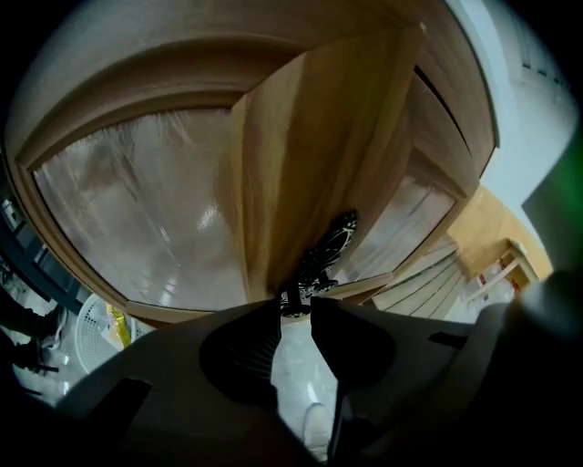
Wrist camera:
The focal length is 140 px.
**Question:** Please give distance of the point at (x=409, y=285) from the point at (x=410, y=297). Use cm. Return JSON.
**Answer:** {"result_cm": 8.9}

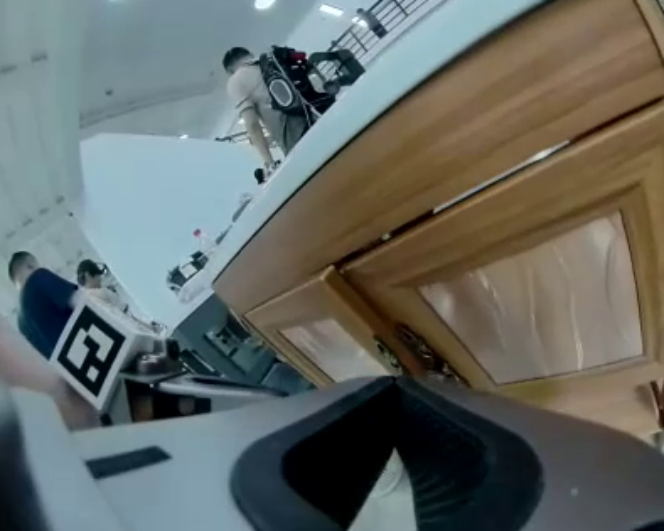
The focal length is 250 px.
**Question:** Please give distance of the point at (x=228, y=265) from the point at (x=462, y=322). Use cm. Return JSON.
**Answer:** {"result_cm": 30.5}

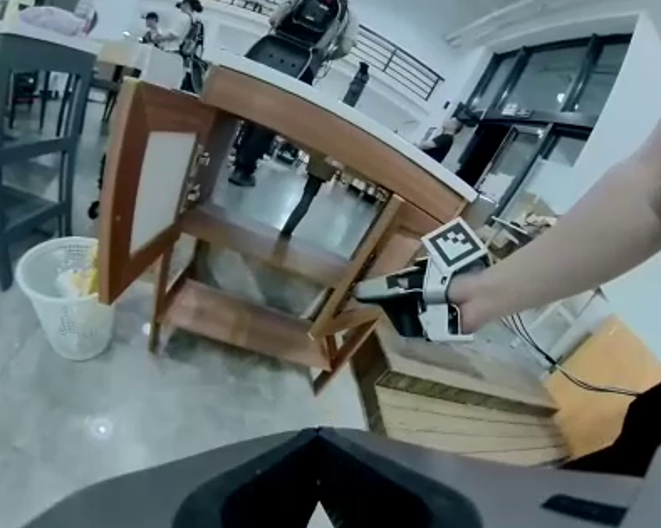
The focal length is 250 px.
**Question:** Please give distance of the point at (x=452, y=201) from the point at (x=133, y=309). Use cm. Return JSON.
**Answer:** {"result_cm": 98.5}

